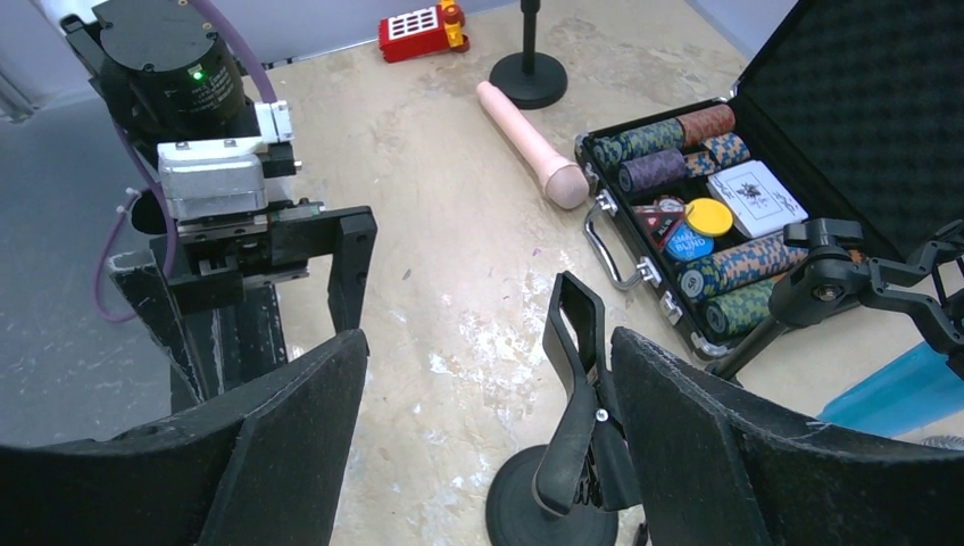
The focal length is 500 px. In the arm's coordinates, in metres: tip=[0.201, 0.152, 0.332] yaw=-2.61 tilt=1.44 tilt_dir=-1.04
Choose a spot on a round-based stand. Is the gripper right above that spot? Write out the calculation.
Round-based stand: pixel (520, 523)
Where the gripper would land: (503, 535)
Gap right in the image ≈ 0.013 m
Gap up in the image ≈ 0.007 m
Image right, in the arm's axes = (cos(yaw), sin(yaw)) = (cos(-2.61), sin(-2.61)) = (-0.862, -0.507)
Image up, in the arm's axes = (-sin(yaw), cos(yaw)) = (0.507, -0.862)
Move = gap right · image right + gap up · image up = 0.013 · (-0.862, -0.507) + 0.007 · (0.507, -0.862) = (-0.008, -0.013) m
New position = tip + move = (0.201, 0.152) + (-0.008, -0.013) = (0.193, 0.139) m
Length of the move = √((-0.008)² + (-0.013)²) = 0.015 m
Lined up (within 0.02 m)? 0.015 < 0.02, so yes
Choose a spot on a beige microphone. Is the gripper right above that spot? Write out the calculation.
Beige microphone: pixel (564, 182)
Where the gripper would land: (503, 535)
Gap right in the image ≈ 0.075 m
Gap up in the image ≈ 0.341 m
Image right, in the arm's axes = (cos(yaw), sin(yaw)) = (cos(-2.61), sin(-2.61)) = (-0.862, -0.507)
Image up, in the arm's axes = (-sin(yaw), cos(yaw)) = (0.507, -0.862)
Move = gap right · image right + gap up · image up = 0.075 · (-0.862, -0.507) + 0.341 · (0.507, -0.862) = (0.108, -0.332) m
New position = tip + move = (0.201, 0.152) + (0.108, -0.332) = (0.309, -0.180) m
Length of the move = √(0.108² + (-0.332)²) = 0.349 m
Lined up (within 0.02 m)? 0.349 ≥ 0.02, so no
